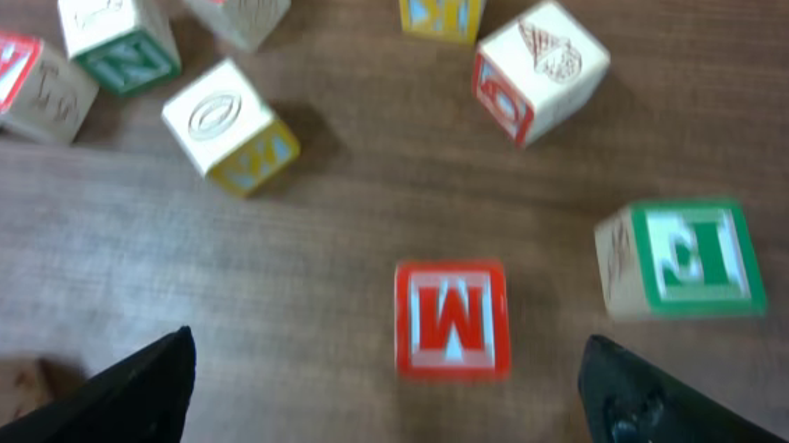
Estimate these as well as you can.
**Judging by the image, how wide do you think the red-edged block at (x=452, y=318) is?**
1.2 inches.

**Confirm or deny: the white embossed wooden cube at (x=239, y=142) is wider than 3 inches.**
No.

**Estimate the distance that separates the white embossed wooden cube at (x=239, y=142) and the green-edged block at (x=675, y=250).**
5.2 inches.

